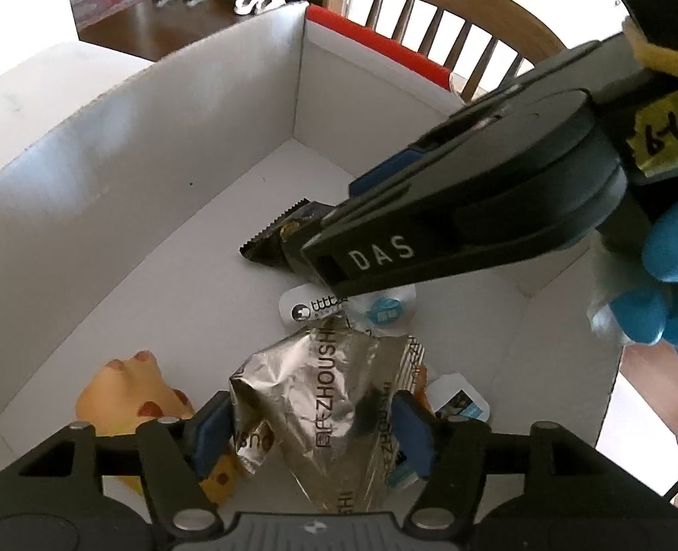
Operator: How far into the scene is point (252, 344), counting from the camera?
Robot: 0.206m
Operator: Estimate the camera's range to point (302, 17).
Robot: 0.199m
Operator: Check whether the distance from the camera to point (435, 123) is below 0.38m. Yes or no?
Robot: yes
